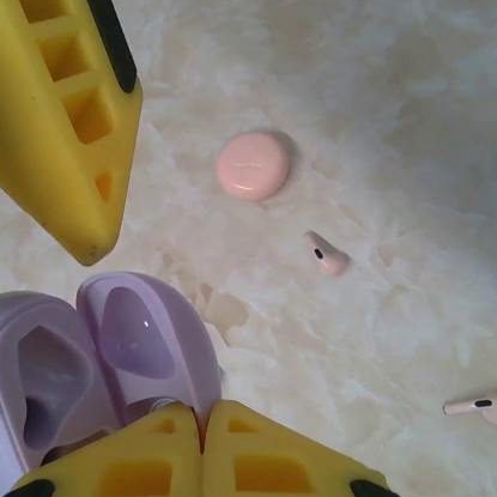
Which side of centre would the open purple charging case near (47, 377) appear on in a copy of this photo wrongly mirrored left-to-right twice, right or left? left
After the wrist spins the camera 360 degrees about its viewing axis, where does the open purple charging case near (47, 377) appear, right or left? left
